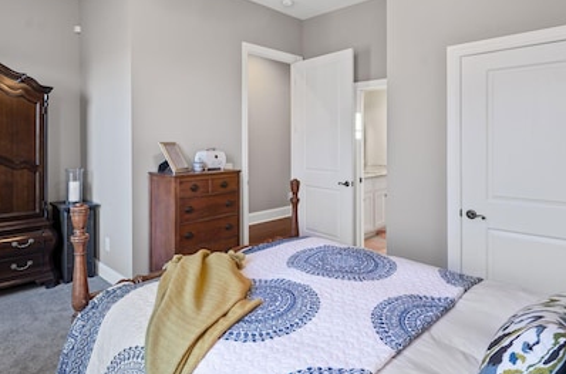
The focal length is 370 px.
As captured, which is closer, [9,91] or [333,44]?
[9,91]

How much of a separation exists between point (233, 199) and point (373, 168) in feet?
9.33

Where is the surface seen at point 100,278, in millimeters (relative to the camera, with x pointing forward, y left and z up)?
(3625, 1821, -885)

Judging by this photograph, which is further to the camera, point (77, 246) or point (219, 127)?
point (219, 127)

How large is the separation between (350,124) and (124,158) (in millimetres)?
2321

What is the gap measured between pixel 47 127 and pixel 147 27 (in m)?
1.49

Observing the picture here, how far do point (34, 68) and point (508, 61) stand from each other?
4150 millimetres

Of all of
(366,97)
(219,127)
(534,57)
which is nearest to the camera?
(534,57)

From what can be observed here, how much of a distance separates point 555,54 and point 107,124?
11.4ft

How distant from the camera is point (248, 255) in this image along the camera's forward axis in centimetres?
211

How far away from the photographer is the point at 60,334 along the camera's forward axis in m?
2.61

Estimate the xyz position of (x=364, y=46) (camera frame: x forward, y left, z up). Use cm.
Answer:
(413, -90, 160)

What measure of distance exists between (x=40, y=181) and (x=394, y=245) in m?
3.12

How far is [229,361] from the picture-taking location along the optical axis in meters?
1.11

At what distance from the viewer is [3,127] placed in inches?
115

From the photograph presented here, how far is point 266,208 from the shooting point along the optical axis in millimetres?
5570

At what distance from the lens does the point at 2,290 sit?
3202 millimetres

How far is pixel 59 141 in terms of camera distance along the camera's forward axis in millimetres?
3743

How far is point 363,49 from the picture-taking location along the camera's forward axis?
4148 mm

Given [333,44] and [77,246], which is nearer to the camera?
[77,246]

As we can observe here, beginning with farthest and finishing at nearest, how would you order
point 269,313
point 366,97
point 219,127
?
1. point 366,97
2. point 219,127
3. point 269,313

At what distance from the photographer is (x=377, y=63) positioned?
4.05 meters

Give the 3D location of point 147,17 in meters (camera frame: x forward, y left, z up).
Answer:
(3.03, 1.20, 1.49)
